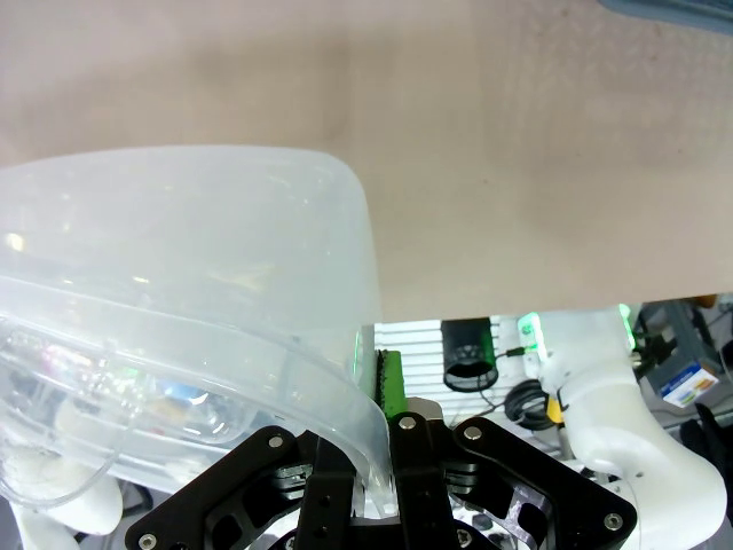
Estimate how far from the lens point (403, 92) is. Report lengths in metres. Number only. 0.273
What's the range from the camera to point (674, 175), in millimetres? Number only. 286
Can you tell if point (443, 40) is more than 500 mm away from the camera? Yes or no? No
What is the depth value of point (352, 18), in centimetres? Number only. 23.9
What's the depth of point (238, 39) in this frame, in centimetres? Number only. 25.0
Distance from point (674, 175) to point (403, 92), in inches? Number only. 9.7
